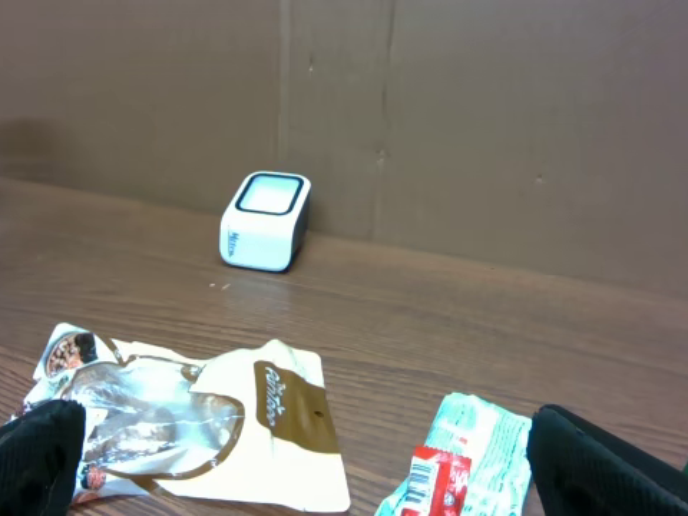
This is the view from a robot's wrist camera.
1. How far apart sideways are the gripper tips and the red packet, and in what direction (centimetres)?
7.6 centimetres right.
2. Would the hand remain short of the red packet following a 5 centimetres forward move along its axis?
Yes.
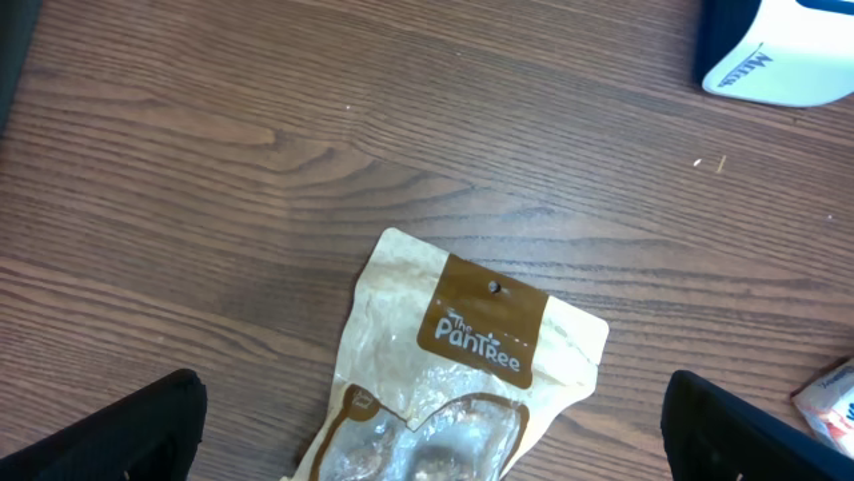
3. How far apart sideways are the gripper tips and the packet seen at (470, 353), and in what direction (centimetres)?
2.6 centimetres right.
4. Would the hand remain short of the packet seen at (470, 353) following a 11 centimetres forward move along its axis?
Yes.
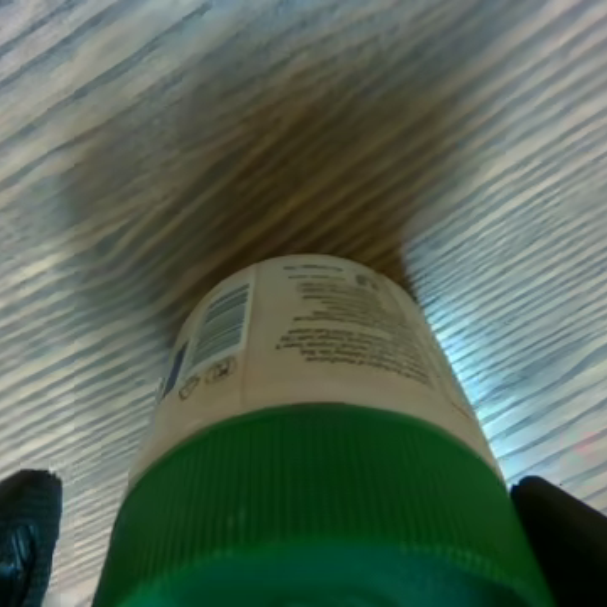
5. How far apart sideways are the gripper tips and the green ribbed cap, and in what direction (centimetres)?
0.5 centimetres right.
